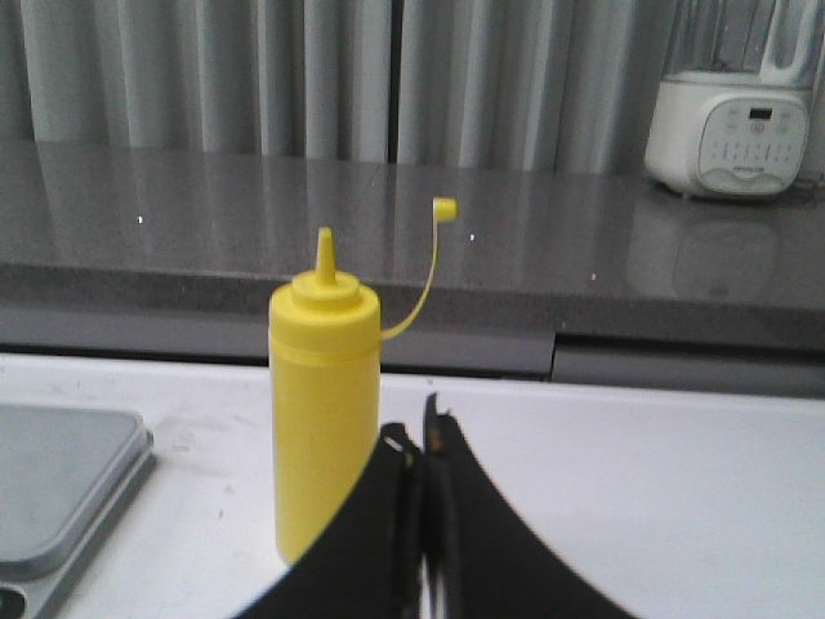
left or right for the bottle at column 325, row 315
left

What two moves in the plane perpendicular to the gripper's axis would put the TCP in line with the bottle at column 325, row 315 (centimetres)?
left: 4.9, then down: 5.7

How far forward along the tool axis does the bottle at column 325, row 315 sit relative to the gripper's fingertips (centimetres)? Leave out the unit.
21.3

